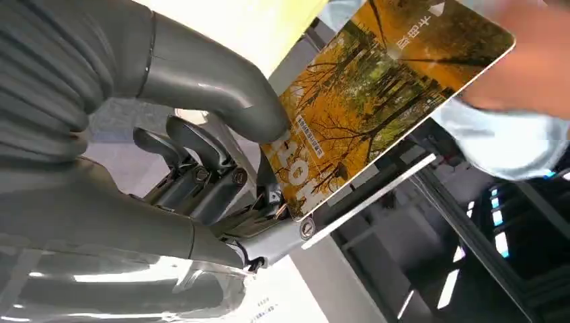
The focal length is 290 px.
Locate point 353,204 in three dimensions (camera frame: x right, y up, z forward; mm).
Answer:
(213, -128, 916)

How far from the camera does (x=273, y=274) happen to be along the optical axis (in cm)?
278.5

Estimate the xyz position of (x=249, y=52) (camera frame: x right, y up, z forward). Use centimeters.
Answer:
(-6.5, 19.9, 52.0)

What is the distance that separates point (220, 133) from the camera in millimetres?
1508

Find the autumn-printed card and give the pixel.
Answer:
(376, 94)

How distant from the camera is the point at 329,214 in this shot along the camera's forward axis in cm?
95.5

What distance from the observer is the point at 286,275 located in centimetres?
270.6

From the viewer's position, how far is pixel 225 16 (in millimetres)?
429

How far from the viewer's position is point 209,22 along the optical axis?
422 millimetres

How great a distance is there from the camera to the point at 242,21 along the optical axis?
45.5 cm

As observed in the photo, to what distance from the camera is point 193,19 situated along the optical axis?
1.325ft
